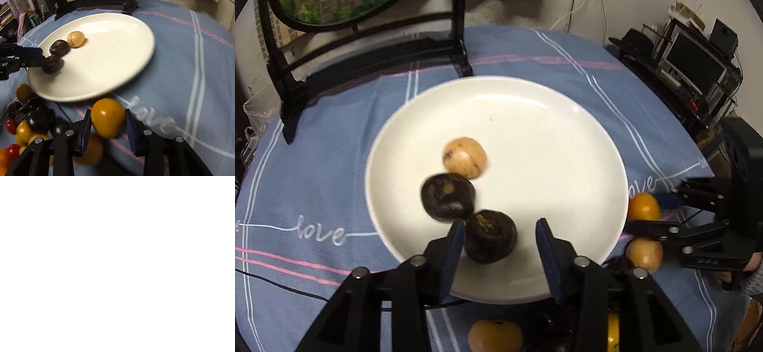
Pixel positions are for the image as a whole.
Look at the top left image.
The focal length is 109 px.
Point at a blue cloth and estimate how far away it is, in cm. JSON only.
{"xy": [190, 75], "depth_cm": 13.5}
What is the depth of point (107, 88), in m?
0.119
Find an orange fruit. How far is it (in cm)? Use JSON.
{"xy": [108, 119], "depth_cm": 9.8}
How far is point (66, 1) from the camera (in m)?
0.392
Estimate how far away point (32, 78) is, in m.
0.161
